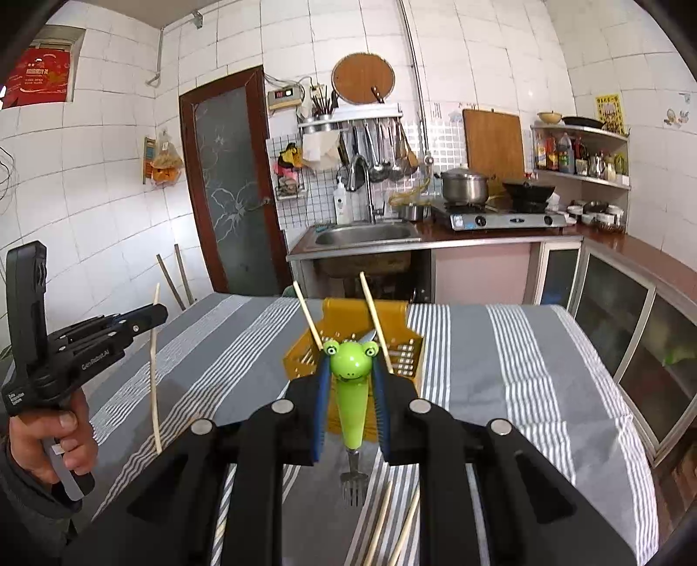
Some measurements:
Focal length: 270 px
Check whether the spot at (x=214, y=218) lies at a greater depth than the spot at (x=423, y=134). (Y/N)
Y
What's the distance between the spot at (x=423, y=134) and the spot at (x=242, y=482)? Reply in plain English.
Around 1.645 m, point to point.
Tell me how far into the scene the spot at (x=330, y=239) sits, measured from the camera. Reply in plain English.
Roughly 1.303 m from the viewpoint.
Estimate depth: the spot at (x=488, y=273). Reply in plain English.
The camera is 1.144 m from the spot at (x=488, y=273).
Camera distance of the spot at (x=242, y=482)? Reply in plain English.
Looks like 0.046 m.
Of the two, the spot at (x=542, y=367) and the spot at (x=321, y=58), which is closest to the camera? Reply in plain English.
The spot at (x=542, y=367) is closer to the camera.
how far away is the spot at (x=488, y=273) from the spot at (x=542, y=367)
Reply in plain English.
0.886 m
